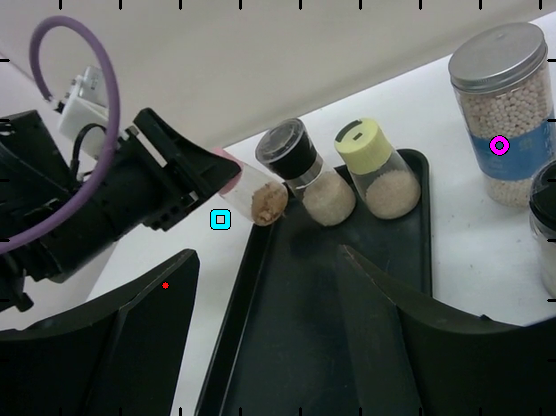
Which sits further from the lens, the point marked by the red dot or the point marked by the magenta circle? The point marked by the magenta circle
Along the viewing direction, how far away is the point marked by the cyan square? Approx. 60.5 cm
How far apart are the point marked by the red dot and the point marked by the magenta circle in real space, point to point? Approx. 27.1 cm
